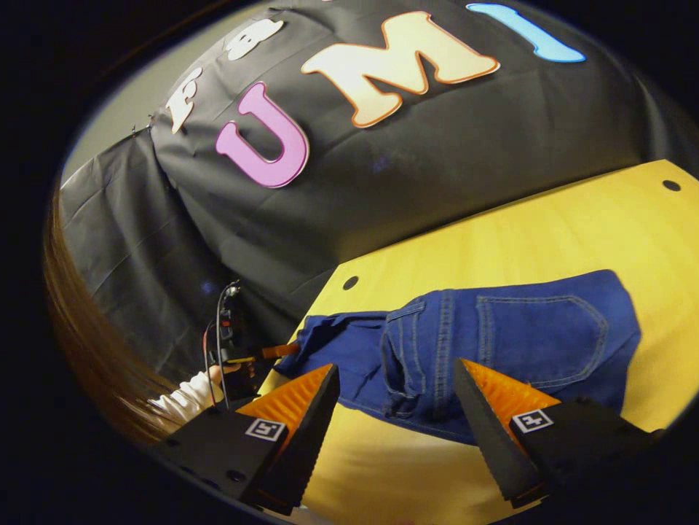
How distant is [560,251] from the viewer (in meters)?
0.23

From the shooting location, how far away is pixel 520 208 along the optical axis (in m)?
0.38

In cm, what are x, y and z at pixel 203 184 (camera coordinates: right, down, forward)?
(-49.3, -28.5, 61.4)

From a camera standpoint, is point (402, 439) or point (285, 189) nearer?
point (402, 439)

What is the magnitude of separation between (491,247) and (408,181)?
0.24 meters

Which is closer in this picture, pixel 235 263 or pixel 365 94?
pixel 365 94

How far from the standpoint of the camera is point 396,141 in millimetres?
418

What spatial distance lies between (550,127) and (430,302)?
0.48 meters

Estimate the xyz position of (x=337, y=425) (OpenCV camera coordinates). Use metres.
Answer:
(-0.030, 0.252, 0.249)

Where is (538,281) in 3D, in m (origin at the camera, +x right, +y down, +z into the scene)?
(0.244, 0.027, 0.231)

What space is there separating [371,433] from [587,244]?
0.41m

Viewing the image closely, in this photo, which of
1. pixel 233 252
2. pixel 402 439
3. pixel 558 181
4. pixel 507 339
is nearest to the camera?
pixel 507 339

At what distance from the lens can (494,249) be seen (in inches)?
13.64

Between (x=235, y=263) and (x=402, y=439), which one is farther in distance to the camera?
(x=235, y=263)

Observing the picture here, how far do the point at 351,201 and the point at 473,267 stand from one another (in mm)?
330

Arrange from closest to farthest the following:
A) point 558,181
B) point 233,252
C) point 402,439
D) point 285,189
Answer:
point 402,439 → point 558,181 → point 285,189 → point 233,252

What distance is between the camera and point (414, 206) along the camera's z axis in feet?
1.65

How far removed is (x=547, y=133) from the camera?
27.1cm

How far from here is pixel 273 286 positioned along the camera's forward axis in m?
0.82

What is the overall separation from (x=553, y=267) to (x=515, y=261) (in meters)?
0.07

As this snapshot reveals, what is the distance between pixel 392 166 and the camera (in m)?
0.46

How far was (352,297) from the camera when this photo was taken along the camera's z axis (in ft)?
1.73

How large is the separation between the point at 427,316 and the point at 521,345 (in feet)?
0.30
